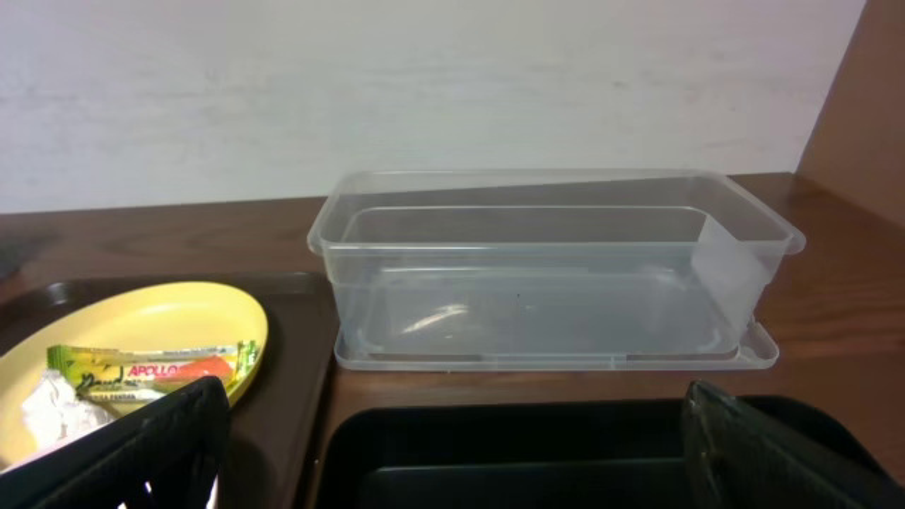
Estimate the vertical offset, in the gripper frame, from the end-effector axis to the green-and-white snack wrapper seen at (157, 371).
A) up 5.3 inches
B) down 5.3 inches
B)

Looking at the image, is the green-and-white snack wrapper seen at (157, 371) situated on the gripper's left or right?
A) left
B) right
A)

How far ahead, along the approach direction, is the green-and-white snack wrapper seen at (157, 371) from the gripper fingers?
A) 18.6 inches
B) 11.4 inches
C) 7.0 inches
C)

